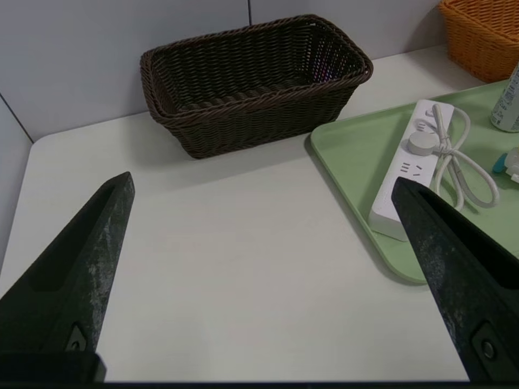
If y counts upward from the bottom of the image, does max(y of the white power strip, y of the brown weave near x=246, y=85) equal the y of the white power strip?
no

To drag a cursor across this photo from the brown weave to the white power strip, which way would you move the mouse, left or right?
right

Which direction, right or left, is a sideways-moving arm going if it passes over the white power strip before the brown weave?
left

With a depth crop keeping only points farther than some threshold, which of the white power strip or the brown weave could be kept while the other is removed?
the brown weave

